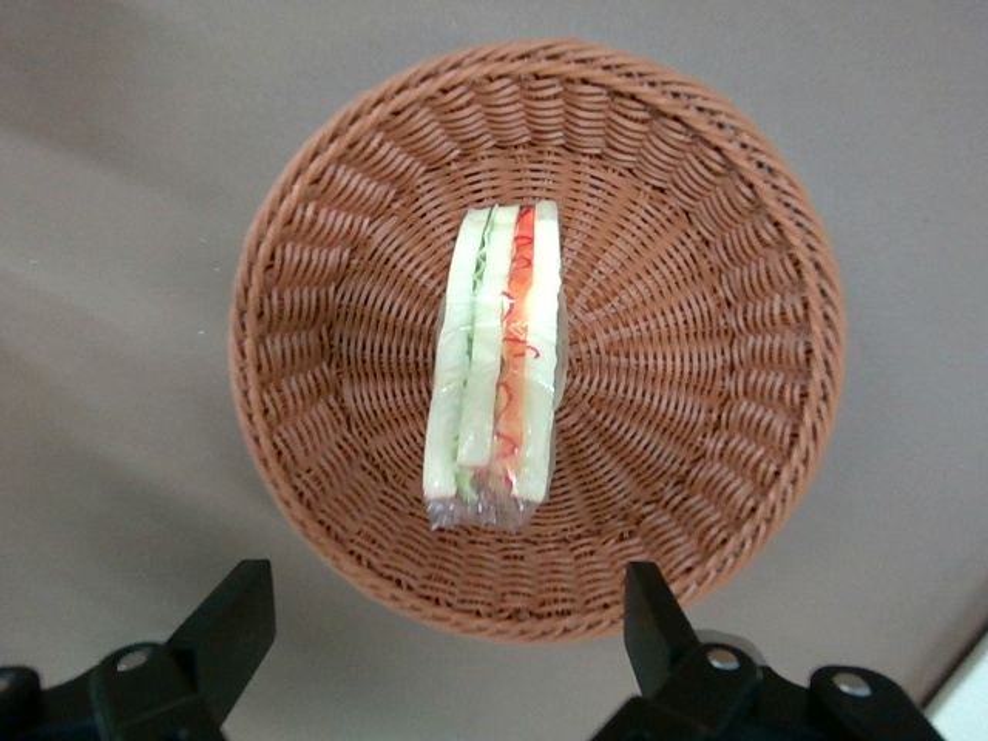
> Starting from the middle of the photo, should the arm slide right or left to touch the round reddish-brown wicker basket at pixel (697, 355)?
right
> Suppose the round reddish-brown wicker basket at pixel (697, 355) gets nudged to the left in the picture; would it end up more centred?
yes
